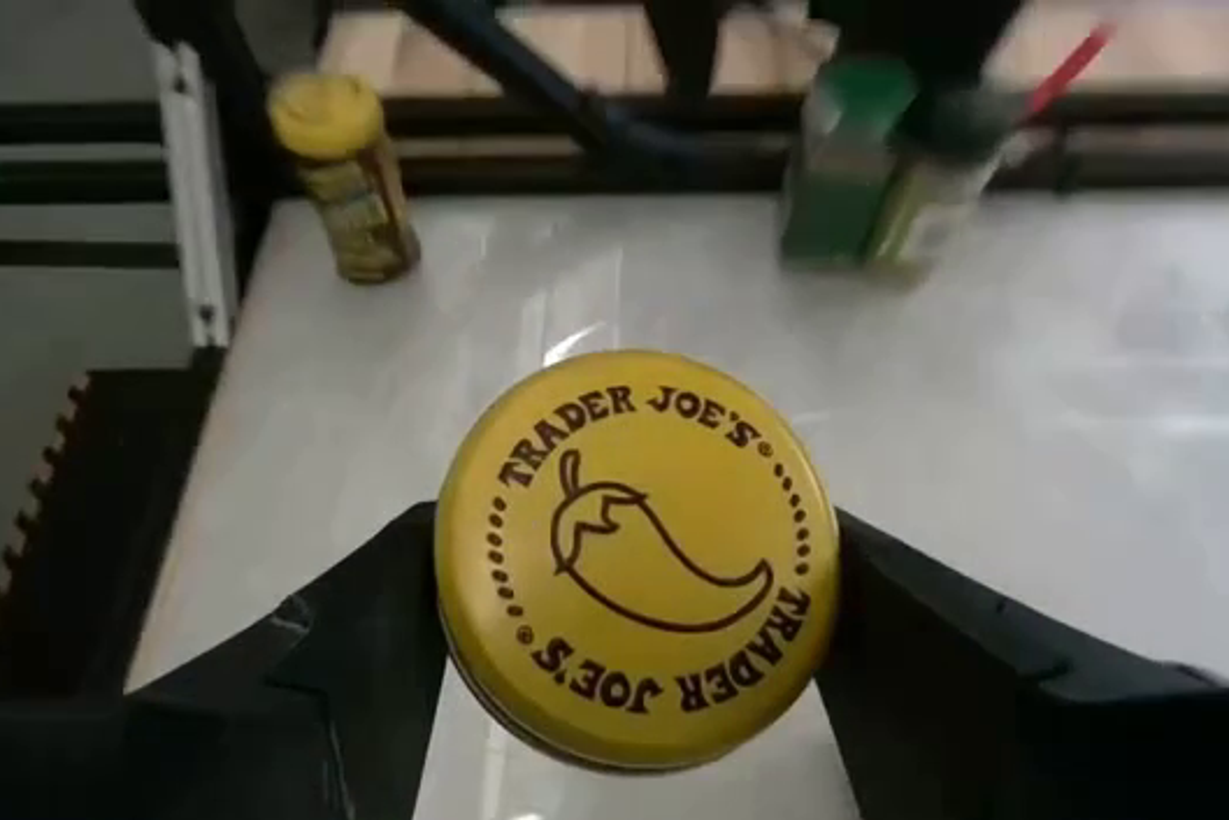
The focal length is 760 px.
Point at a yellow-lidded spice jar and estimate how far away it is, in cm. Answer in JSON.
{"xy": [324, 105], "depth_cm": 34.2}
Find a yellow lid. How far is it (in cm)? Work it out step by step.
Pixel: (640, 526)
Endpoints: (636, 351), (636, 767)
Size in the image = 767 - 351 = 416 px
True size ~ 4.8 cm
Distance from the camera = focal length * true size / size in the image = 760 * 4.8 / 416 = 8.8 cm
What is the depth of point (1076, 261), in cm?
41.5
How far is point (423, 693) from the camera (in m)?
0.084
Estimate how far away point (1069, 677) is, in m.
0.062
